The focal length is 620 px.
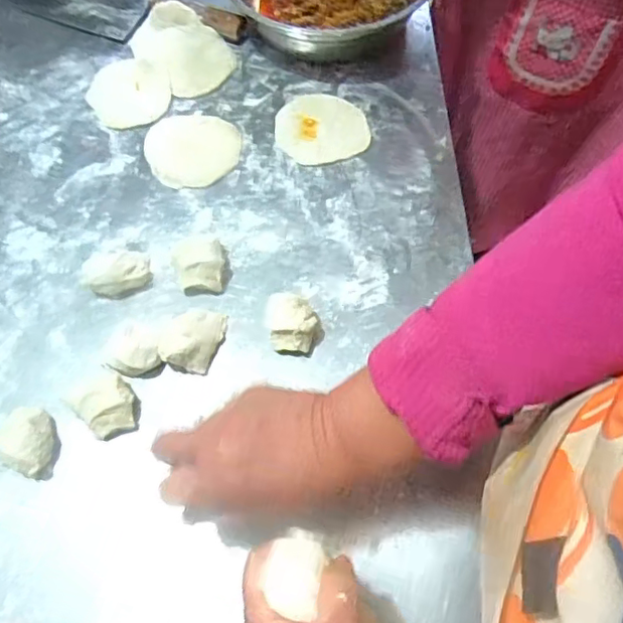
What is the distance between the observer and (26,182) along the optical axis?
638 mm

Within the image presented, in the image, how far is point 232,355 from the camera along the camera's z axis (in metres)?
0.561

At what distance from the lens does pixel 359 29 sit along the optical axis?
62.7 centimetres

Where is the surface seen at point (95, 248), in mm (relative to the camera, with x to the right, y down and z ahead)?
(-214, -63, 608)

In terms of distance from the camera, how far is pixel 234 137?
2.155 feet

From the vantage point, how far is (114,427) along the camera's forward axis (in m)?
0.520

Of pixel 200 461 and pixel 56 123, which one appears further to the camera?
pixel 56 123

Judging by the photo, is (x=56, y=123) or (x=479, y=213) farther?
(x=479, y=213)

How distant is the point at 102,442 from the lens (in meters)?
0.532

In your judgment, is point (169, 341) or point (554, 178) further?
point (554, 178)

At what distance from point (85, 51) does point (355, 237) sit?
1.290 ft

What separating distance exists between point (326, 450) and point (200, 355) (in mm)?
198

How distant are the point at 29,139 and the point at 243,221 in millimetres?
255

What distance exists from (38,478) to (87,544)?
0.068 metres

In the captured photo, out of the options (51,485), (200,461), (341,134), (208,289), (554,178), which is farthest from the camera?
(554,178)

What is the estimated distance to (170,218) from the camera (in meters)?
0.617

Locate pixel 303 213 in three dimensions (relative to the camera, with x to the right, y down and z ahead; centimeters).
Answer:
(-0.8, -9.8, 61.9)

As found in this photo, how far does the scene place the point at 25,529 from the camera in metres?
0.502

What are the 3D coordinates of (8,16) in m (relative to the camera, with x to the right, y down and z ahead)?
(-0.362, -0.352, 0.734)

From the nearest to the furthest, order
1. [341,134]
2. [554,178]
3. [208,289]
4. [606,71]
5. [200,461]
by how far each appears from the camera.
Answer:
[200,461] < [208,289] < [341,134] < [606,71] < [554,178]

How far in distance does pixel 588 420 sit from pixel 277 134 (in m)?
0.454

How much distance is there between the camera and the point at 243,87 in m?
0.685

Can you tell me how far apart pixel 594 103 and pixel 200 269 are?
54.3 centimetres
